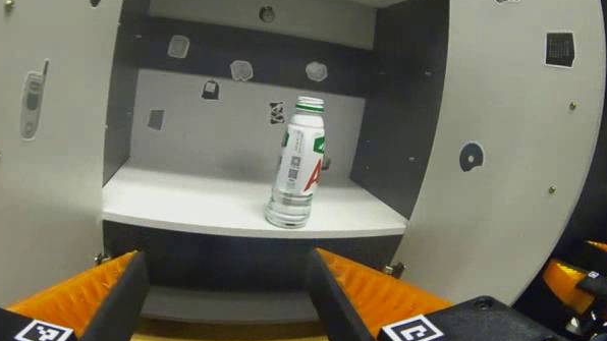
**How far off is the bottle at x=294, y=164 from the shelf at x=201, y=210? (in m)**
About 0.153 metres

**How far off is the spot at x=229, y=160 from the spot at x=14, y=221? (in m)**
About 0.526 metres

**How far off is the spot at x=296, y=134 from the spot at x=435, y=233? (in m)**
About 0.260 metres

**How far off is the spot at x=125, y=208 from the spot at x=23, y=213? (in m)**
About 0.229 metres

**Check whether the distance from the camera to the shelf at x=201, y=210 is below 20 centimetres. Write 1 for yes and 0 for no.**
0

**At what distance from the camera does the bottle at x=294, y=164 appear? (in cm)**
About 42.1 centimetres

